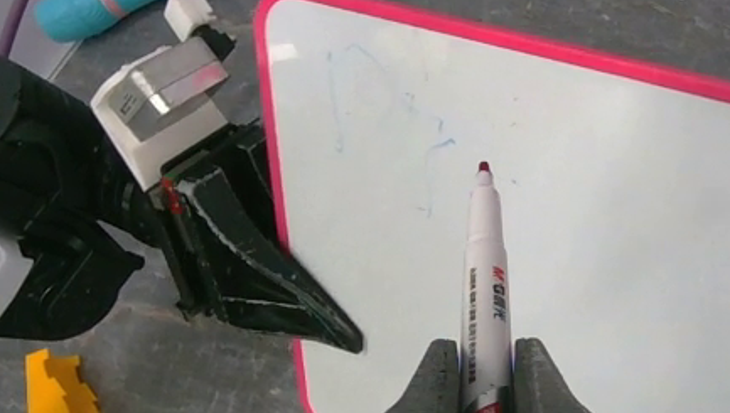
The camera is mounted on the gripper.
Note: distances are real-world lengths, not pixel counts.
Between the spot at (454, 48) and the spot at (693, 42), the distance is 0.273 m.
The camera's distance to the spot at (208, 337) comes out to 0.555 m.
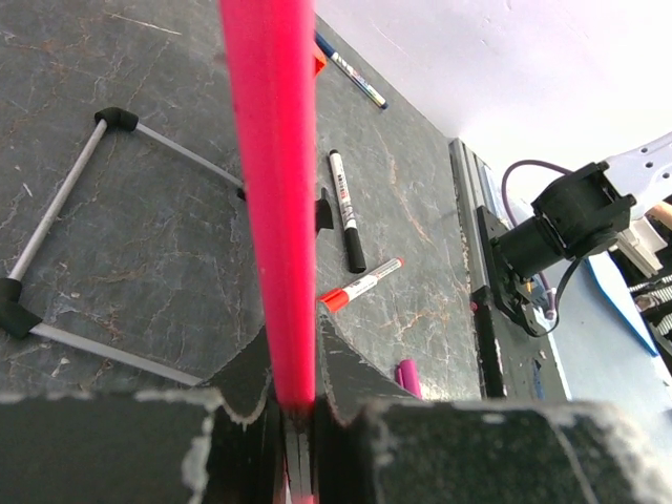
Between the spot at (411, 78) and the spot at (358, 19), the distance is 0.126 m.
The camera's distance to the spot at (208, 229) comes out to 0.276 m.
